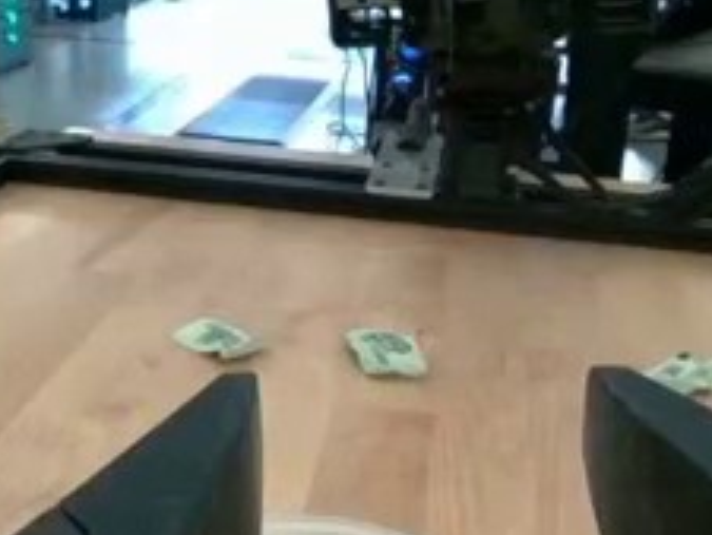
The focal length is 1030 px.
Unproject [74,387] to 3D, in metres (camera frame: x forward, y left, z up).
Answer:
(0.500, 0.138, -0.058)

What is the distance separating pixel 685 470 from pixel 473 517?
34.7 cm

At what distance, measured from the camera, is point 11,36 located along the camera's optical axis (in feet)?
15.00

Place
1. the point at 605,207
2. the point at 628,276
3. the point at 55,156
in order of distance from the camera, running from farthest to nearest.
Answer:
the point at 55,156 → the point at 605,207 → the point at 628,276

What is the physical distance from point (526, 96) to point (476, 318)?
21.1cm

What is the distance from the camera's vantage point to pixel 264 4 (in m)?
4.83

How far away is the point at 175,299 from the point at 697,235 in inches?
14.71

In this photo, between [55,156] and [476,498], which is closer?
[476,498]

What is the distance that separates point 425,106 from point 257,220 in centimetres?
16.5

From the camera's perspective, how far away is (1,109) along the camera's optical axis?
150.67 inches

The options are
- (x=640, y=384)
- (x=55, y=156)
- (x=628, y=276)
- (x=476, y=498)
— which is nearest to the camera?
(x=640, y=384)

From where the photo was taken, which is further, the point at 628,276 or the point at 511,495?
the point at 628,276

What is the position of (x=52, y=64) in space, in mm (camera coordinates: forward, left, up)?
(4493, 1359, 905)

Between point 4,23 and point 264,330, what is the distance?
438.2cm

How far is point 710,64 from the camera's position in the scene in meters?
1.10

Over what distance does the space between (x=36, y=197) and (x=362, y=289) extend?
0.915 feet

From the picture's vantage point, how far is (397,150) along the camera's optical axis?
82.6 cm

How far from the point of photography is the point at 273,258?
2.224 feet

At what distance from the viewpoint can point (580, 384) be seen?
539 millimetres

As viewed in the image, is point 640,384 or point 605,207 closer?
point 640,384

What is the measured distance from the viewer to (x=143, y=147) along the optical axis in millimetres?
837

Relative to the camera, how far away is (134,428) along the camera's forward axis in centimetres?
46.9

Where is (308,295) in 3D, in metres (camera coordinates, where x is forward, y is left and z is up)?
(0.624, 0.030, -0.017)
